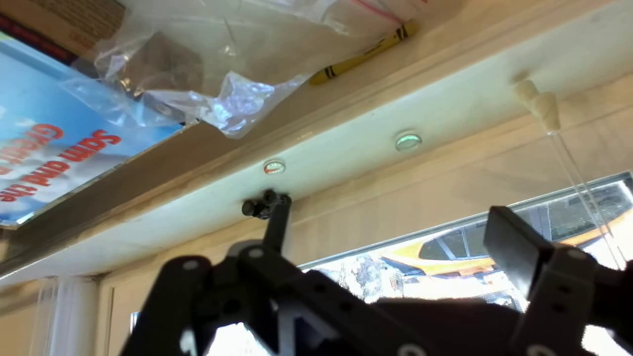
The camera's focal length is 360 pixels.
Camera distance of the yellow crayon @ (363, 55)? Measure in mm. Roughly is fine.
Close to 271 mm.
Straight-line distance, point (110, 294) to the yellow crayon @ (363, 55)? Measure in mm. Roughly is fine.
Just about 397 mm.
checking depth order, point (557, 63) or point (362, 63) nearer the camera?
Point (557, 63) is closest.
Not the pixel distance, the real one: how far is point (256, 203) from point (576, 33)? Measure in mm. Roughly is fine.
Best guess: 246 mm.
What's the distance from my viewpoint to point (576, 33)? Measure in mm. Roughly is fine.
The depth is 191 mm.
